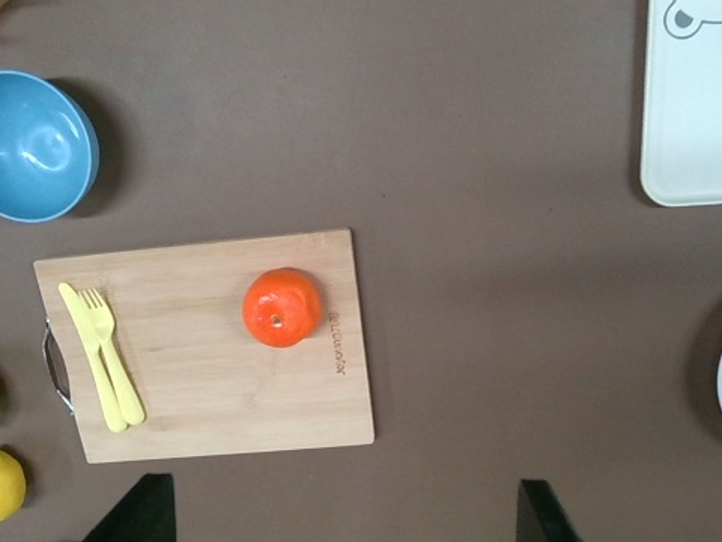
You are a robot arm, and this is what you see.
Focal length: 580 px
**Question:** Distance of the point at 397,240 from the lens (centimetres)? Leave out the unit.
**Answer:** 59.5

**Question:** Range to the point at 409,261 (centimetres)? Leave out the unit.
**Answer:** 59.9

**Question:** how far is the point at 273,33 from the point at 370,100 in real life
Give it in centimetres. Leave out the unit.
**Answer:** 10.9

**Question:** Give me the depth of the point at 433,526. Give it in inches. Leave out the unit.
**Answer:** 26.4

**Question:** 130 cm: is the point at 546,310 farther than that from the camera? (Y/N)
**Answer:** N

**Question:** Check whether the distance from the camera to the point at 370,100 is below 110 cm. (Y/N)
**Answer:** Y

